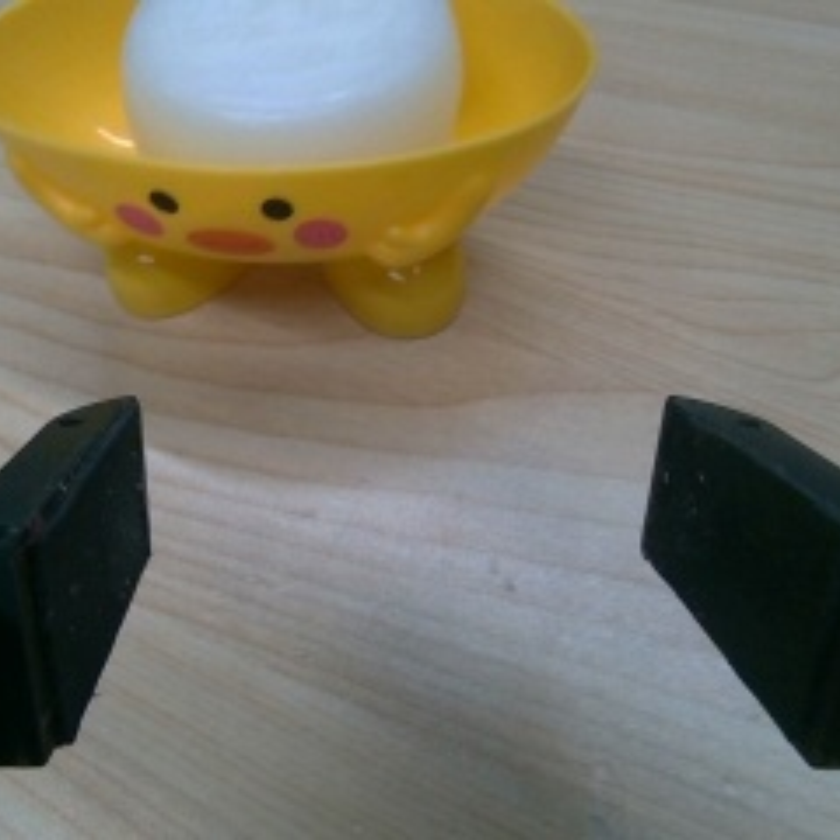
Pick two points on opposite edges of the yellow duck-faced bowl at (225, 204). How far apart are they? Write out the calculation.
Physical span ≈ 9.9 cm
Edge pixels: (12, 168), (530, 168)
Apparent span = 530 - 12 = 518 px
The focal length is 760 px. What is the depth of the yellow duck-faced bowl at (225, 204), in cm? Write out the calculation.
Distance from the camera = focal length · physical span / apparent span = 760 · 9.9 / 518 = 14.5 cm
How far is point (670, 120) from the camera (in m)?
0.209
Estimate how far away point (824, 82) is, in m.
0.214
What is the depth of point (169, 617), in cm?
14.6
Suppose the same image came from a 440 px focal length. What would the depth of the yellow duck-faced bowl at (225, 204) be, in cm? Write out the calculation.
Distance from the camera = focal length · physical span / apparent span = 440 · 9.9 / 518 = 8.4 cm
